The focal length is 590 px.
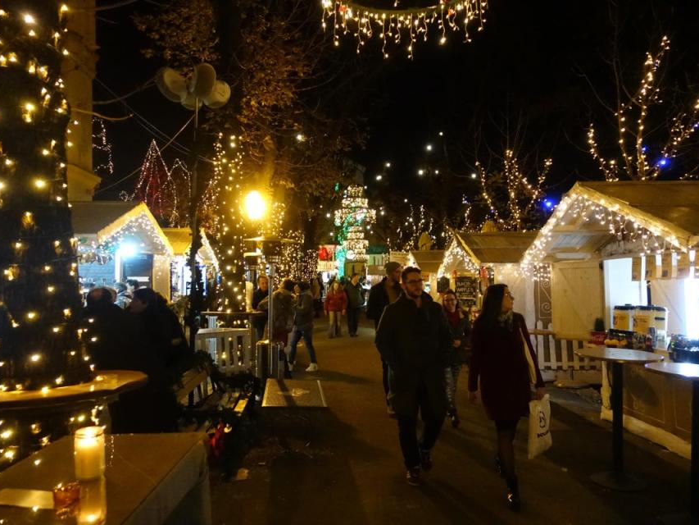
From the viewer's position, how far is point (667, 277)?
8.26 meters

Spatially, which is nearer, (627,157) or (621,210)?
(621,210)

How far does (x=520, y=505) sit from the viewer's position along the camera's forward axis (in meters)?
4.90

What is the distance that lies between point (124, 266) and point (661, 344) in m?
12.0

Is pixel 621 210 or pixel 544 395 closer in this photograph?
pixel 544 395

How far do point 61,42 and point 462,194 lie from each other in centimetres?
3042

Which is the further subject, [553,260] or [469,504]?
[553,260]

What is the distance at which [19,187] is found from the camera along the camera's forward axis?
371cm

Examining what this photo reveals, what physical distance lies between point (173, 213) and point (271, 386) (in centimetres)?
2578

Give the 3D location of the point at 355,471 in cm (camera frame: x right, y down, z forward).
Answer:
(6, 207, 586)

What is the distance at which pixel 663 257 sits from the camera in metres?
8.45

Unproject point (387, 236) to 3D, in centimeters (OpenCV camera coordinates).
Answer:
(277, -190, 4353)

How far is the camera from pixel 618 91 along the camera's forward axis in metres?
15.6

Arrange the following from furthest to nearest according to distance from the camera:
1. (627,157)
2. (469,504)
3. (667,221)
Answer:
(627,157) > (667,221) > (469,504)

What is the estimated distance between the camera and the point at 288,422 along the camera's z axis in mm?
7281

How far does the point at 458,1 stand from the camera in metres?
8.21

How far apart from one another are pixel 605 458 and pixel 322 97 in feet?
60.0

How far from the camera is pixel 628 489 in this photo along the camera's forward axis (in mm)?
5327

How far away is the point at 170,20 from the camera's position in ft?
46.8

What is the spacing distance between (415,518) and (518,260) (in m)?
9.45

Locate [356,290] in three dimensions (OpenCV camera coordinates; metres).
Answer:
(0.24, 0.92, 19.19)

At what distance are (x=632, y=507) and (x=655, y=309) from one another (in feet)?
14.9

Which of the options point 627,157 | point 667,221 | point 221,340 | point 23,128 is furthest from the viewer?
point 627,157
